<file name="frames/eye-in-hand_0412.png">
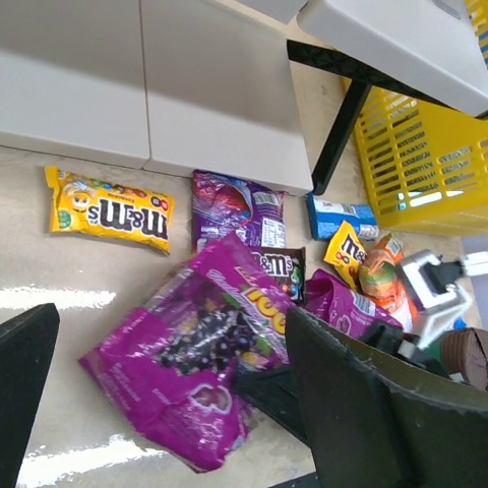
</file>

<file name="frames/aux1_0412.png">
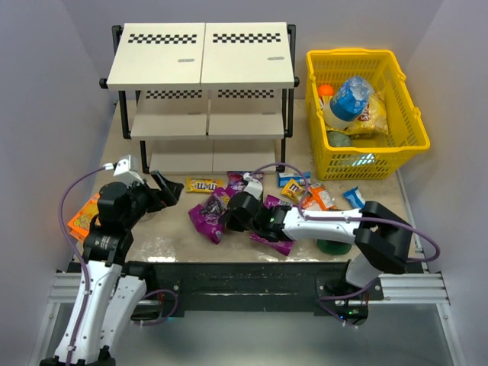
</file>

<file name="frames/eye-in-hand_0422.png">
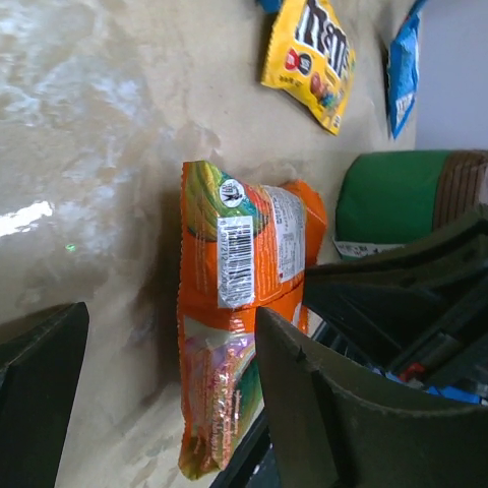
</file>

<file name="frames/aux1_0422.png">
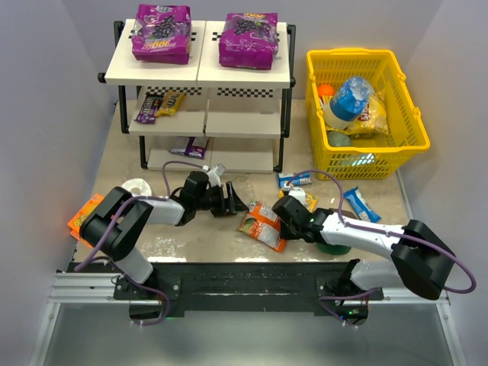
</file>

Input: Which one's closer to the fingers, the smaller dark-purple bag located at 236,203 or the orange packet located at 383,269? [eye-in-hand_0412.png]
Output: The smaller dark-purple bag
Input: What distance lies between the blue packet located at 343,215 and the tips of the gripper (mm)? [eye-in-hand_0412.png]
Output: Approximately 441 mm
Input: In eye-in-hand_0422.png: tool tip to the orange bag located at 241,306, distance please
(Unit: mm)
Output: Approximately 29 mm
